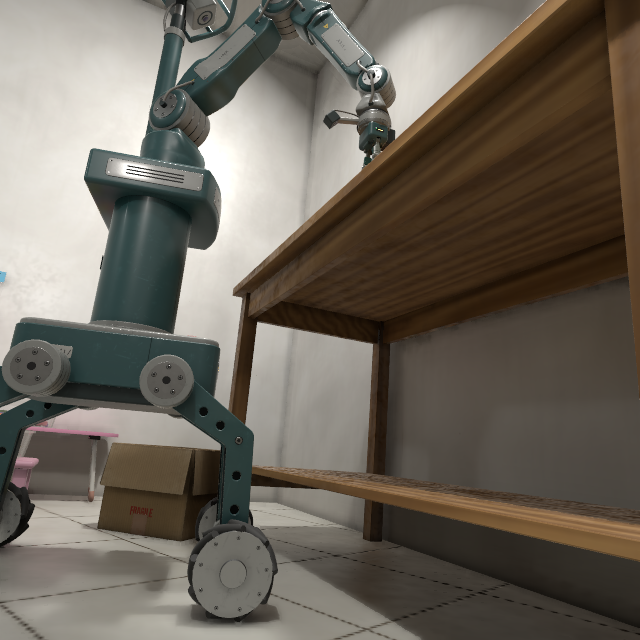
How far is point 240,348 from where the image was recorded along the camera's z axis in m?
1.519

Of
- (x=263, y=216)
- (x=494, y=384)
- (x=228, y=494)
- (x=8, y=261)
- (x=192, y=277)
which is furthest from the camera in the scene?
(x=263, y=216)

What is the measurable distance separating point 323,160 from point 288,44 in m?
0.792

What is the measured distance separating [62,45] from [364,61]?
7.229ft

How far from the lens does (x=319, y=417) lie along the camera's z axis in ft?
7.344

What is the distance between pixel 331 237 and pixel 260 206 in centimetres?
183.7

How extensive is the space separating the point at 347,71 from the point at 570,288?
669 mm

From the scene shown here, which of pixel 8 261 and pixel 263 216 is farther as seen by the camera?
pixel 263 216

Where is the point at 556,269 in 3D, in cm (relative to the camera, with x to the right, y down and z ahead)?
(54.0, -11.5, 113.0)

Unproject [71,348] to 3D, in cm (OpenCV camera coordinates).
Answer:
(-45.5, 5.2, 90.5)

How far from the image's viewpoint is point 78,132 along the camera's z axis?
2.446 meters

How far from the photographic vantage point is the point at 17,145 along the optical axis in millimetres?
2312

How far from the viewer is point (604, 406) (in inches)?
40.52

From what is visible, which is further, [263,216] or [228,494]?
[263,216]

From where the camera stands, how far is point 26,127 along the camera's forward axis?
234.5 centimetres

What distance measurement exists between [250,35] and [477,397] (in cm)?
108.2

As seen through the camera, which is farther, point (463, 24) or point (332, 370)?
point (332, 370)

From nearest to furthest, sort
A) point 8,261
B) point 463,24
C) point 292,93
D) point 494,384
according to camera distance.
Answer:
point 494,384 < point 463,24 < point 8,261 < point 292,93

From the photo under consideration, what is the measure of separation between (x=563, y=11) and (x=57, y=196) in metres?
2.372

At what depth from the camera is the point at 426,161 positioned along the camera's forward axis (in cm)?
77.9

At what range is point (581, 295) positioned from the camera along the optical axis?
1127 mm

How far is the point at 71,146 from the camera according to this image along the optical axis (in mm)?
2418

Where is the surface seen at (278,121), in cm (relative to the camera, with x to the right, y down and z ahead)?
(-25.0, -119.4, 297.5)
